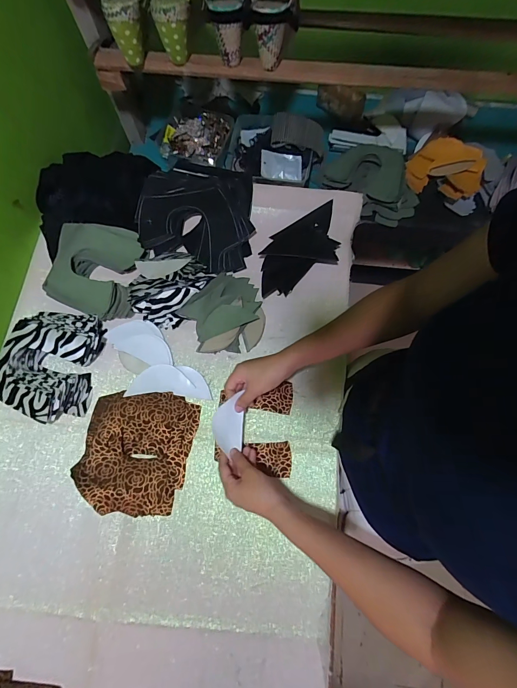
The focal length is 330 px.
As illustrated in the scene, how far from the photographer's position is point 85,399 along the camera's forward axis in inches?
21.92

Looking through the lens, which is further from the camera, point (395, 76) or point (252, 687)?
point (395, 76)

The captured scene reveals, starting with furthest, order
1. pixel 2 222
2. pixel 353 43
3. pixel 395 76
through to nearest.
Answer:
pixel 353 43 > pixel 395 76 > pixel 2 222

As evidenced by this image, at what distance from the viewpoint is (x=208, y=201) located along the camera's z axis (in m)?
0.63

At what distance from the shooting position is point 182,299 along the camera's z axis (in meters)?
0.58

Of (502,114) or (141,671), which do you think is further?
(502,114)

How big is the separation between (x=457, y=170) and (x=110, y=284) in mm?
813

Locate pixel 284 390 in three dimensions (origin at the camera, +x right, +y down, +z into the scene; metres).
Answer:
(0.045, 0.079, 0.560)

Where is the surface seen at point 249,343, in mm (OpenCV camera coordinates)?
(-17, -1, 588)

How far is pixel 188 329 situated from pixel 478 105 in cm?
99.7

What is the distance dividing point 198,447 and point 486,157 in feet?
3.03

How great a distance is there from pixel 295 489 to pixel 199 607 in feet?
0.70

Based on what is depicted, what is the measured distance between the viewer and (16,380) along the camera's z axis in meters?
0.53

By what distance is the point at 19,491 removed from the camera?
20.36 inches

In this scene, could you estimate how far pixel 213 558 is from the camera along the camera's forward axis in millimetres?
492

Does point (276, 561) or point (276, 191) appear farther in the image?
point (276, 191)

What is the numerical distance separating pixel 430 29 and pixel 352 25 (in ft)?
0.53

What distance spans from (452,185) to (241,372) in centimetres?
68.8

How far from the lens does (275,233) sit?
652 millimetres

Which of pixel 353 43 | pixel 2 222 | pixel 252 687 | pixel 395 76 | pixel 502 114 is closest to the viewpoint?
pixel 252 687

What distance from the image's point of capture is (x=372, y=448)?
1.281 ft

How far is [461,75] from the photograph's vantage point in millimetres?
598

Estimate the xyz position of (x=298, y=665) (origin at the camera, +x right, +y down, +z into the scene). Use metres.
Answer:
(0.055, 0.444, 0.453)
